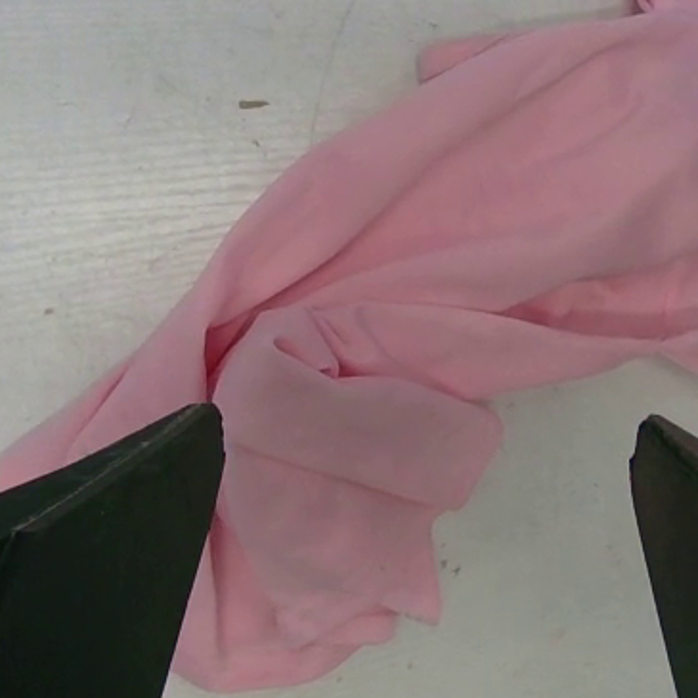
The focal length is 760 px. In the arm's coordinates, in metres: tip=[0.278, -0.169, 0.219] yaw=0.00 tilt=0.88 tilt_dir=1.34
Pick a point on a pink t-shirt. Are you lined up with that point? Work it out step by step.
Pink t-shirt: pixel (568, 199)
Going straight down, the gripper lands at: (331, 364)
Offset right in the picture ≈ 0.104 m
Offset up in the picture ≈ 0.074 m
Picture right, in the arm's axes = (cos(yaw), sin(yaw)) = (cos(0.00), sin(0.00)) = (1.000, 0.000)
Picture up, in the arm's axes = (-sin(yaw), cos(yaw)) = (0.000, 1.000)
Move = offset right × picture right + offset up × picture up = 0.104 × (1.000, 0.000) + 0.074 × (0.000, 1.000) = (0.104, 0.074) m
New position = tip + move = (0.278, -0.169) + (0.104, 0.074) = (0.382, -0.095) m
Length of the move = √(0.104² + 0.074²) = 0.128 m
Lined up (within 0.02 m)? 0.128 ≥ 0.02, so no
